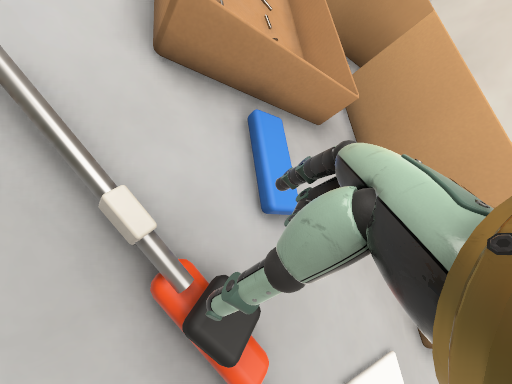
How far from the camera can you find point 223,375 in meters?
0.19

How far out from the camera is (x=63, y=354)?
15.1 cm

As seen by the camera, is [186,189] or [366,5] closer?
[186,189]

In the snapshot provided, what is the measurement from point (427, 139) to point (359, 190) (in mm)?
471

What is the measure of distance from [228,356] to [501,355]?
6.76 inches

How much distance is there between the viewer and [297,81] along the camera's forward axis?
13.70 inches

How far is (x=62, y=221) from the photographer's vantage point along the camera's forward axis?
17.4cm

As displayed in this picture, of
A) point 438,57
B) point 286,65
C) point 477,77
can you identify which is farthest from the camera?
point 477,77

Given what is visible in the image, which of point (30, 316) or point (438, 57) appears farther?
point (438, 57)

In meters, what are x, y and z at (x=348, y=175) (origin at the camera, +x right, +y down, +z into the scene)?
(0.036, -0.006, 0.090)

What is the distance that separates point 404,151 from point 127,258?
507 mm

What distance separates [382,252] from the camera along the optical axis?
6.1 centimetres

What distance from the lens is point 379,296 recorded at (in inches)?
15.33

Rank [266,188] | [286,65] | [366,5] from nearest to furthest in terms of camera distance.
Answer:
[266,188]
[286,65]
[366,5]

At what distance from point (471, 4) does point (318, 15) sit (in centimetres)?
143.3

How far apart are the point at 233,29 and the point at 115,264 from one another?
267 millimetres

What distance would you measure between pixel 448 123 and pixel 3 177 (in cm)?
58.7

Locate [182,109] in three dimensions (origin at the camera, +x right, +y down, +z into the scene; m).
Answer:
(-0.087, -0.098, 0.277)

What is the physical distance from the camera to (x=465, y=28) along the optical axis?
1273mm

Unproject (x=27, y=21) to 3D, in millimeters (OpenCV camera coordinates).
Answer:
(-203, -152, 207)

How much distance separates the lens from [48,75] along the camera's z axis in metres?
0.20

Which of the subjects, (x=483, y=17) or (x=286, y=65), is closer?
(x=286, y=65)

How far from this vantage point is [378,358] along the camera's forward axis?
1.095ft
